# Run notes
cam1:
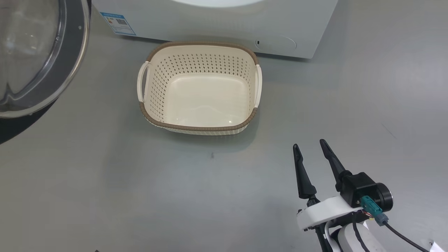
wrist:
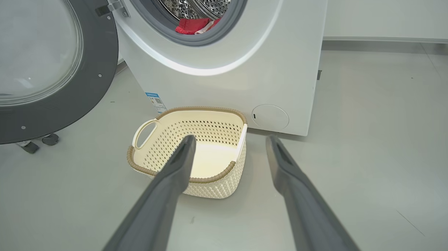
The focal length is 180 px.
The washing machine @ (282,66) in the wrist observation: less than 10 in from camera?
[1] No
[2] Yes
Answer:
1
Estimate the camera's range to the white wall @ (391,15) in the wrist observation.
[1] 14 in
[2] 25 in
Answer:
2
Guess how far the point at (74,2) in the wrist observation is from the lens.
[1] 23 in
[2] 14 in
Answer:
2
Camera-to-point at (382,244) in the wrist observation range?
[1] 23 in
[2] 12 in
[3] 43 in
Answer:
2
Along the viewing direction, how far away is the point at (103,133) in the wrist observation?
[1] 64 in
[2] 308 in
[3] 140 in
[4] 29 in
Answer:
4
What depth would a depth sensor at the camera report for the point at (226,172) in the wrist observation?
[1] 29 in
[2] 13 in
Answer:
2
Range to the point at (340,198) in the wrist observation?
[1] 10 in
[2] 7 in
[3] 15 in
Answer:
3
